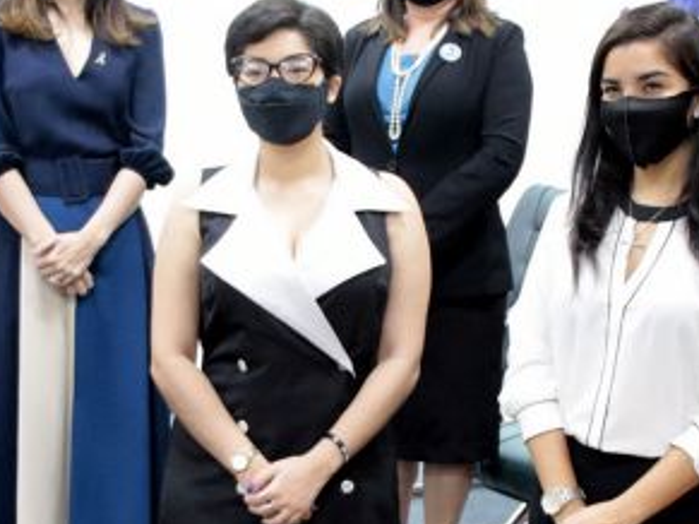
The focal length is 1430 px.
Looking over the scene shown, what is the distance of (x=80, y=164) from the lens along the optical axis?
270cm

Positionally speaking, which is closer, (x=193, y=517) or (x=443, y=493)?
(x=193, y=517)

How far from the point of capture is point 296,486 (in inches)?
82.2

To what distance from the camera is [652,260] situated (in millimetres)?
1957

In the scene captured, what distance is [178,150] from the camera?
4.56 metres

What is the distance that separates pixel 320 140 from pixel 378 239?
18 cm

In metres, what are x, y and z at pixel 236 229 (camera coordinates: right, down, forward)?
(-0.17, -0.05, 2.13)

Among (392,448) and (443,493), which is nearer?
(392,448)

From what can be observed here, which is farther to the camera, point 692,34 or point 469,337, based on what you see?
point 469,337

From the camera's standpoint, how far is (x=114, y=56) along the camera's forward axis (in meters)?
2.69

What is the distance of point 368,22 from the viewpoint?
114 inches

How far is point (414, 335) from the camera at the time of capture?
2.19m

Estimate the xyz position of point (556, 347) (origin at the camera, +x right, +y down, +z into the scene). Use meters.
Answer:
(0.30, 0.12, 2.05)

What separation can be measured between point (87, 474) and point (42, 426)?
5.0 inches

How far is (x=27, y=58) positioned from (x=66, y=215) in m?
0.29

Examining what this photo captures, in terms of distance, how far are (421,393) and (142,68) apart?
2.66 ft

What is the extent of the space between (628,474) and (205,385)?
0.64 m

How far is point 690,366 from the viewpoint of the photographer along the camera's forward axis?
1.94 m

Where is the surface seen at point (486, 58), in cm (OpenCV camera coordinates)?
(26, -38, 272)

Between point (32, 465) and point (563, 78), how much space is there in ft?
7.37

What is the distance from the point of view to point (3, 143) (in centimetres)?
269
